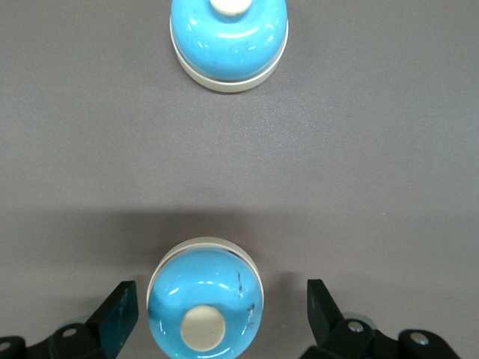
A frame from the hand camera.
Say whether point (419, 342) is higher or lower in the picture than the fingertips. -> lower
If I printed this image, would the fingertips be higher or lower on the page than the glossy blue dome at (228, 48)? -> lower
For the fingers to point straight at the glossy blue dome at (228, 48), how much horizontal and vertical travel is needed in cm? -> right by 0.5, up by 12.4
